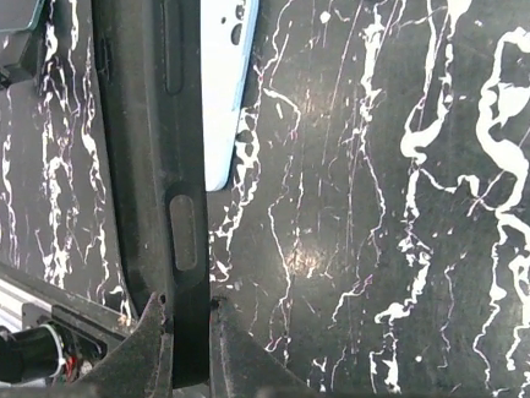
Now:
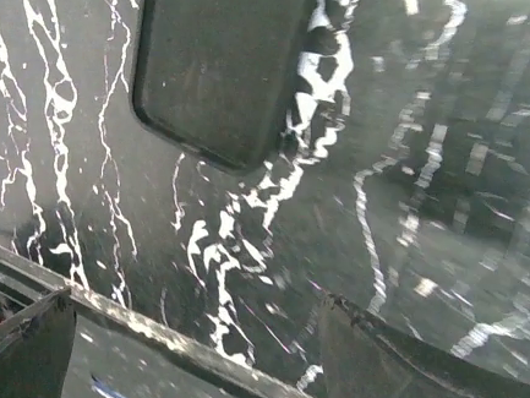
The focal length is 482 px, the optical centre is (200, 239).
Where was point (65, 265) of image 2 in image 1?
[118, 301]
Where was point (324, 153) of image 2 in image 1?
[252, 197]
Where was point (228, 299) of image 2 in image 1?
hidden
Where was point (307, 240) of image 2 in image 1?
[249, 253]
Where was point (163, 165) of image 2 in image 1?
hidden
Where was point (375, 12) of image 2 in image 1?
[266, 119]
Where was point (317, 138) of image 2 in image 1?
[248, 189]
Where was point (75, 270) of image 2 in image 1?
[123, 304]
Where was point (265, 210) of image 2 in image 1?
[226, 238]
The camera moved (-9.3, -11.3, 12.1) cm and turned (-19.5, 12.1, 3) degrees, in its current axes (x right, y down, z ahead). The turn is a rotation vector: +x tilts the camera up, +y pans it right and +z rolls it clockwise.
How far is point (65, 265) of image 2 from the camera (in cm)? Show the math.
Same point in image 1: (118, 301)
Lens distortion: small
Without the rotation = (118, 301) rotated by (19.5, -12.1, -3) degrees = (4, 141)
Shift in y = 141 - 265 = -124 px
Pixels from centre = 141 - 239 = -98 px
Depth = (focal length × move down - pixels from centre × move ahead) / shift = (482 × (-11.3) - (-98) × 12.1) / (-124) = (-5446.6 - (-1185.8)) / (-124) = -4260.8 / (-124) = 34.4 cm
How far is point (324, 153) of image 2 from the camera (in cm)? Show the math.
Same point in image 1: (252, 197)
Lens distortion: small
Without the rotation = (252, 197) rotated by (19.5, -12.1, -3) degrees = (142, 19)
Shift in x = 142 - 324 = -182 px
Pixels from centre = 142 - 200 = -58 px
Depth = (focal length × move right - pixels from centre × move ahead) / shift = (482 × (-9.3) - (-58) × 12.1) / (-182) = (-4482.6 - (-701.8)) / (-182) = -3780.8 / (-182) = 20.8 cm
